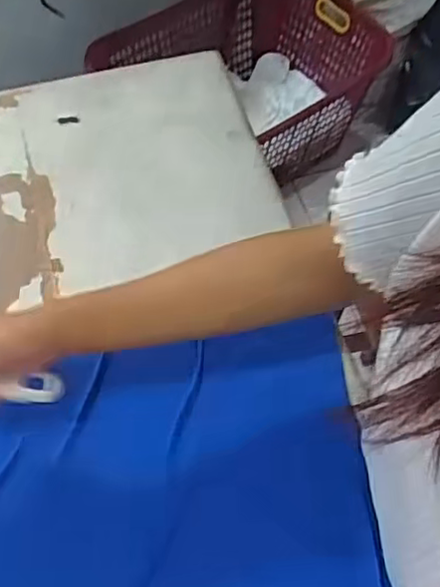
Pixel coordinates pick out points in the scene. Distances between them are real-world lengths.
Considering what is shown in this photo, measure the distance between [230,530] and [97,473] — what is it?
4.17 inches

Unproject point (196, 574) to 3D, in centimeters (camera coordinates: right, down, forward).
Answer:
(-1.7, 19.9, 46.7)

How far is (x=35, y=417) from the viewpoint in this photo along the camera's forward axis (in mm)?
485

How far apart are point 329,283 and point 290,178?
3.933ft

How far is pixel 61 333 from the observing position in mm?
429

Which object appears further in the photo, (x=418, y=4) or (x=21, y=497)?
(x=418, y=4)

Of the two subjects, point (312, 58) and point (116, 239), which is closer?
point (116, 239)

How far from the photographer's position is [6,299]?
0.552m

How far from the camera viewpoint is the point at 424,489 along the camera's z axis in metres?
0.281

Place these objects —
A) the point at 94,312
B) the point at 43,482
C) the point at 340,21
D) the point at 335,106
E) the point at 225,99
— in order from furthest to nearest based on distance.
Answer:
the point at 340,21, the point at 335,106, the point at 225,99, the point at 43,482, the point at 94,312

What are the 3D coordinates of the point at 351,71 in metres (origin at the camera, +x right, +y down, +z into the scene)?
(0.321, -0.547, 1.703)

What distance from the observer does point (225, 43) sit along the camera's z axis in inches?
65.21

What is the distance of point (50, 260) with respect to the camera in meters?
0.570

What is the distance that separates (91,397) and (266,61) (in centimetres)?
141.2

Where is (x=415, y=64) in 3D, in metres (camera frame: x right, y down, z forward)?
(0.448, -0.528, 1.609)

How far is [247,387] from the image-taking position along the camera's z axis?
1.704ft

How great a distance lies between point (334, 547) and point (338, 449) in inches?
2.72

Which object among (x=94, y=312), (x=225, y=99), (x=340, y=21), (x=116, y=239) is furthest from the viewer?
(x=340, y=21)

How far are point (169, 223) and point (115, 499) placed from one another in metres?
0.249

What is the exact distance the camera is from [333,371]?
523mm

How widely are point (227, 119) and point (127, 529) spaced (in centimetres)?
40.0

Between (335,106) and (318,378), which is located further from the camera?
(335,106)

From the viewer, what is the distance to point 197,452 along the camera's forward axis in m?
0.503
